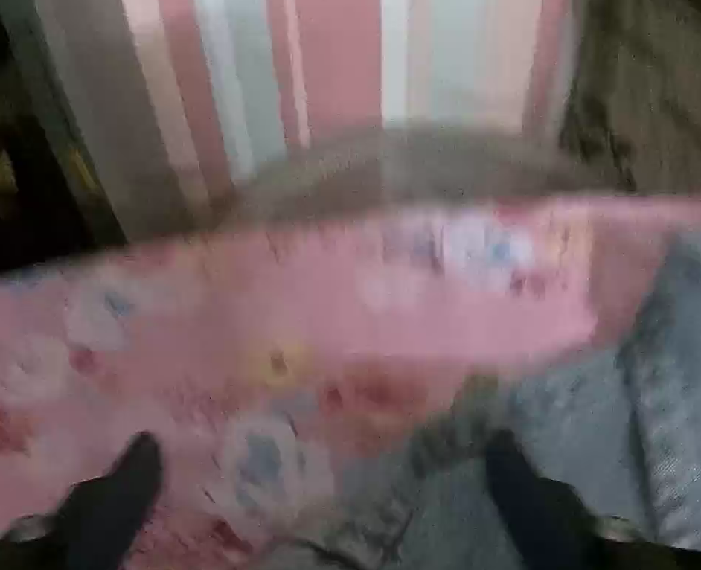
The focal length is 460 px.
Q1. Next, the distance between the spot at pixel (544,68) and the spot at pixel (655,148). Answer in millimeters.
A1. Roughly 220 mm in a straight line.

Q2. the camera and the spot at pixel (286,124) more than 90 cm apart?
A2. No

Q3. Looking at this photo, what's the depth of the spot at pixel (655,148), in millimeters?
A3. Approximately 499 mm.

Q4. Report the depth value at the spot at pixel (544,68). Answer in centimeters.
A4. Roughly 62 cm.

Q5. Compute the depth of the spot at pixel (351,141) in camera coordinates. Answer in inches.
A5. About 26 in.

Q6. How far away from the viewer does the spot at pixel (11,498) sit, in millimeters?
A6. That's 113 mm.

